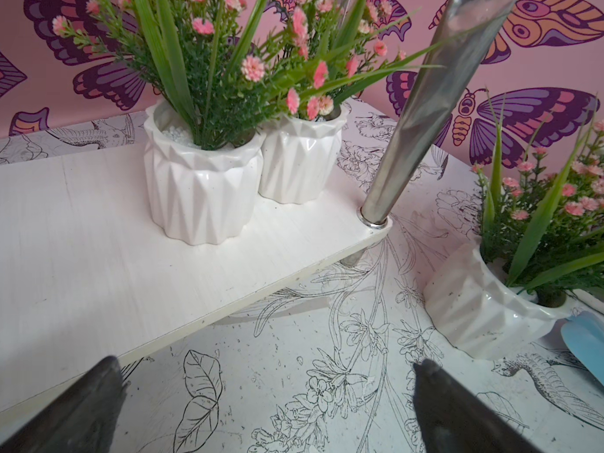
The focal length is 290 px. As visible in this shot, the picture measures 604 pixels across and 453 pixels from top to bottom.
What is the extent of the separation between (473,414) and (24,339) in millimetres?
212

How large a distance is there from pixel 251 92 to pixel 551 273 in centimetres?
23.9

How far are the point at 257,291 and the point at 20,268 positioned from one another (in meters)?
0.158

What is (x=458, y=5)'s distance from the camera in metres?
0.187

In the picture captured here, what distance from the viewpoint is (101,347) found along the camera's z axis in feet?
0.531

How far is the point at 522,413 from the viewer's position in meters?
0.288

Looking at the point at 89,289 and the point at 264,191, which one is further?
the point at 264,191

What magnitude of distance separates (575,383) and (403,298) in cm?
17.0

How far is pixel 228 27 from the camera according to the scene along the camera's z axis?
0.143 meters

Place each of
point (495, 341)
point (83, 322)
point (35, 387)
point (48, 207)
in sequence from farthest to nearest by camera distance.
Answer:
point (495, 341), point (48, 207), point (83, 322), point (35, 387)

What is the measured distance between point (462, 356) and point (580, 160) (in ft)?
0.604

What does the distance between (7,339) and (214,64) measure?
0.182 m

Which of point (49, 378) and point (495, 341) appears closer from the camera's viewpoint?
point (49, 378)

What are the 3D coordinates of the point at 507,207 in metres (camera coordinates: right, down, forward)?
(0.161, -0.016, 0.254)

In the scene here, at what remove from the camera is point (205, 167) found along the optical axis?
7.17 inches

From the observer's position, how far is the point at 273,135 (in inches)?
9.37

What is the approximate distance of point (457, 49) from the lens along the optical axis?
197mm

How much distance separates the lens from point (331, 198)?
0.306 metres

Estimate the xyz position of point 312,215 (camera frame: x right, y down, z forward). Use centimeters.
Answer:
(0.7, -1.0, 28.2)

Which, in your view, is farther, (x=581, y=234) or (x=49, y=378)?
(x=581, y=234)

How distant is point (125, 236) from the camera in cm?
21.2

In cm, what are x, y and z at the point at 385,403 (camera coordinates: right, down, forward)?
(6.6, 13.4, 25.8)

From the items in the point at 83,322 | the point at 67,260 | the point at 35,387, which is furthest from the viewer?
the point at 67,260
